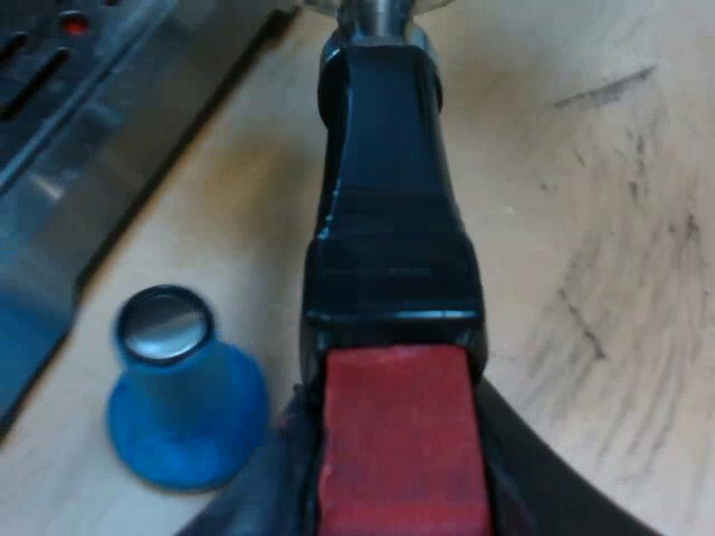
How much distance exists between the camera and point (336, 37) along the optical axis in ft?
0.484

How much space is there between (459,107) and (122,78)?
0.154 meters

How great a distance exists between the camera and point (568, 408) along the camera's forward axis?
0.246 meters

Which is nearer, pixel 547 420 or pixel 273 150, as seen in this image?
pixel 547 420

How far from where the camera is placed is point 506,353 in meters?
0.254

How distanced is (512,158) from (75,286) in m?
0.189

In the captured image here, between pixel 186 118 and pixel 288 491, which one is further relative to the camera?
pixel 186 118

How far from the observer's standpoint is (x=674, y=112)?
332 millimetres

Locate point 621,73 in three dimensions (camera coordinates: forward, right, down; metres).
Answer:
(0.343, 0.128, -0.107)

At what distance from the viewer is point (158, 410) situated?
0.186 metres

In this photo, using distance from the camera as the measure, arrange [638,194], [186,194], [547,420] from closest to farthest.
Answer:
[547,420] < [186,194] < [638,194]

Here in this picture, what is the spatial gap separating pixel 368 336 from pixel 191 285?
174mm

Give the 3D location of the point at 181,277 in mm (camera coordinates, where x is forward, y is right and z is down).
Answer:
(255, -69, -3)

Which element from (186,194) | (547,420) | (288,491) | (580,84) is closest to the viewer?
(288,491)

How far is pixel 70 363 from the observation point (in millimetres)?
233

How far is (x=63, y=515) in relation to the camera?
0.208 meters

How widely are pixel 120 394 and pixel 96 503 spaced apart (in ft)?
0.110

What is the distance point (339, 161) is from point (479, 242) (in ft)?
0.566

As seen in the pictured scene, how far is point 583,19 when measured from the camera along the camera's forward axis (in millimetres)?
362

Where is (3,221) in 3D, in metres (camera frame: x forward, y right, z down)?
(0.196, -0.104, -0.018)

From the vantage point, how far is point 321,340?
92 mm

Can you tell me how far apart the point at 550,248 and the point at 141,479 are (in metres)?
0.179
